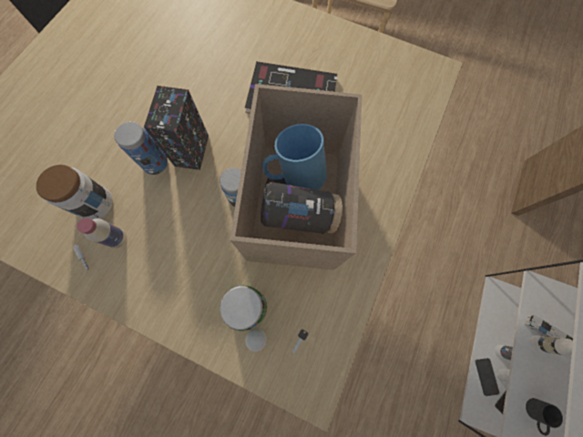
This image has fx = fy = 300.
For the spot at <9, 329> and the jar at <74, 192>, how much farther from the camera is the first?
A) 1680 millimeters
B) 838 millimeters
B
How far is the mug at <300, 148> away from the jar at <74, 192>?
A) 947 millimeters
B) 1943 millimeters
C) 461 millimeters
C
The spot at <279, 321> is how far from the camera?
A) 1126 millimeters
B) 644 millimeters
B
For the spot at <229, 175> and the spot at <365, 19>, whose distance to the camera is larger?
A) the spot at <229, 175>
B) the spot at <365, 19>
B
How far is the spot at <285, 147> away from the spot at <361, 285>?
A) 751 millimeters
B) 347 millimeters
B
